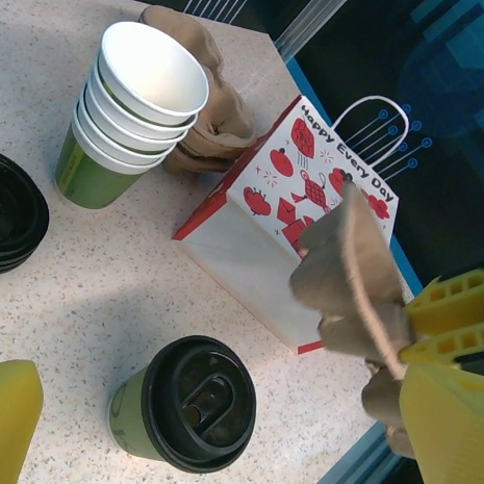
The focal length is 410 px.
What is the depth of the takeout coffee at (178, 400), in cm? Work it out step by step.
Physical span ≈ 8.5 cm
Edges: (146, 365), (234, 461)
Apparent span = √((234 − 146)² + (461 − 365)²) = 130 px
Depth = focal length × physical span / apparent span = 410 × 8.5 / 130 = 26.8 cm
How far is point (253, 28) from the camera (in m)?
0.812
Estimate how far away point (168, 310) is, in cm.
42.1
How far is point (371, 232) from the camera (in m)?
0.264
